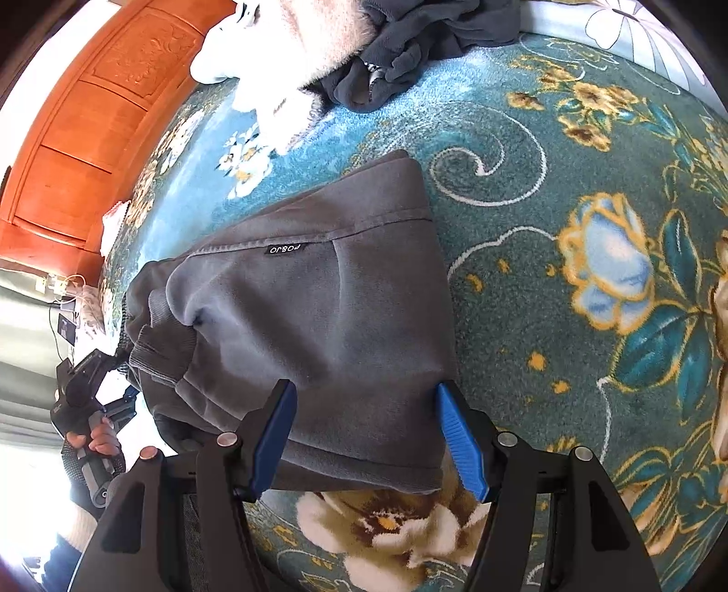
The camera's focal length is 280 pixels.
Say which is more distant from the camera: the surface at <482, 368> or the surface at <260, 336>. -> The surface at <260, 336>.
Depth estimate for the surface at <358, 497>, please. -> 149 millimetres.
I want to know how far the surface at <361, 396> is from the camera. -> 134 millimetres.
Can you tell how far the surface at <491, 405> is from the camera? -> 129 millimetres.
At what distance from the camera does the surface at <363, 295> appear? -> 141 millimetres.
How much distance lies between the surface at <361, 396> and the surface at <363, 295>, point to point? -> 51 millimetres.
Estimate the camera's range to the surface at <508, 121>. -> 148 millimetres.
